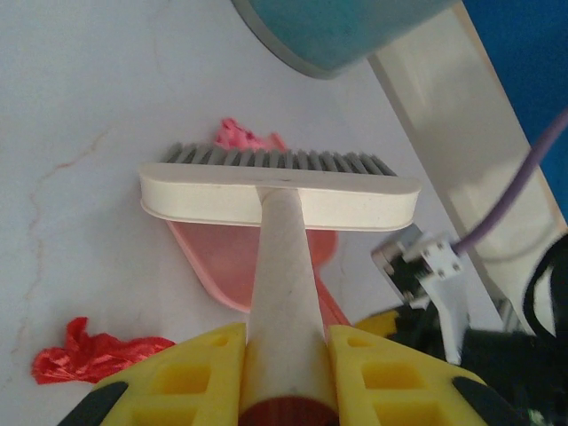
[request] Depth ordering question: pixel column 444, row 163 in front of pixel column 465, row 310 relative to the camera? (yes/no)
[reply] no
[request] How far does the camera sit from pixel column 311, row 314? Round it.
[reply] 9 centimetres
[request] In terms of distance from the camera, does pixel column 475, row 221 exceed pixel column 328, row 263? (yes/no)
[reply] yes
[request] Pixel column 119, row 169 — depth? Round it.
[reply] 24 centimetres
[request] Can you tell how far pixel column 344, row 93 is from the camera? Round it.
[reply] 45 centimetres
